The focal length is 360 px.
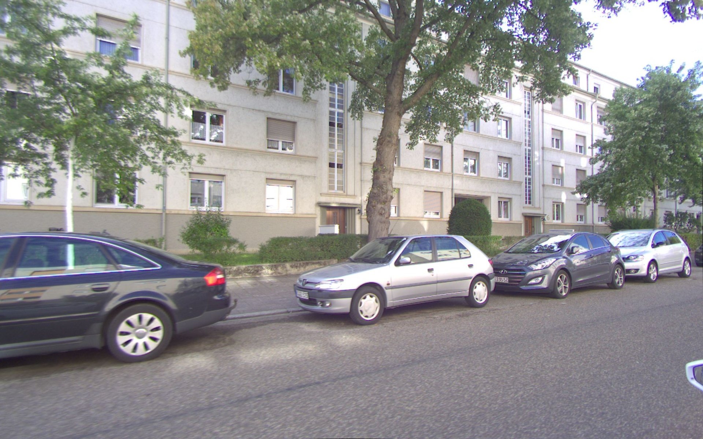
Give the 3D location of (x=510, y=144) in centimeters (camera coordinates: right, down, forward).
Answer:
(1210, -579, 2791)

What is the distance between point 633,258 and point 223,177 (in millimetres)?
16186

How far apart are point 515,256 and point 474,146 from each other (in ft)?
63.7

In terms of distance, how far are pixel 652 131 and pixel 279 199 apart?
19.9 meters

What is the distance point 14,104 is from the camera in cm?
815

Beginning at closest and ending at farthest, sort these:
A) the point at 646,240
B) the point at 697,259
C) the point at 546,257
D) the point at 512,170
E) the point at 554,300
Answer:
the point at 554,300, the point at 546,257, the point at 646,240, the point at 697,259, the point at 512,170

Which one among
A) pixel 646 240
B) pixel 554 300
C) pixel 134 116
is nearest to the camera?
pixel 554 300

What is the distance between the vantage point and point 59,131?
8.01 m

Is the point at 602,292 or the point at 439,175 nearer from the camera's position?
the point at 602,292

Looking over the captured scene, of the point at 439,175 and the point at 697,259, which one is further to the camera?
the point at 439,175

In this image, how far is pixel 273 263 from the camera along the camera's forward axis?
11.0 meters

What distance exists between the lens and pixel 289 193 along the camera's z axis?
19.6 meters

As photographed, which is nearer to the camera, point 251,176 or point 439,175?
point 251,176

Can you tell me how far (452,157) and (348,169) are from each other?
8.24 meters

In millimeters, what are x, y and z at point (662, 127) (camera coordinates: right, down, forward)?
(17146, -5052, 20016)

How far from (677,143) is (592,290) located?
1798cm

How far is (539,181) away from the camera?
2987cm

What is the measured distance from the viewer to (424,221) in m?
23.4

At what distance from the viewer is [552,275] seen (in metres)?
7.77

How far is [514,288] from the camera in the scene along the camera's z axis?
29.3 ft

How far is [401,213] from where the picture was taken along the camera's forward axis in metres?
22.4

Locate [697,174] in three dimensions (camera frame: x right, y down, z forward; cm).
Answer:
(1797, -241, 1887)

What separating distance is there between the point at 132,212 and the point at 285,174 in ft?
23.1
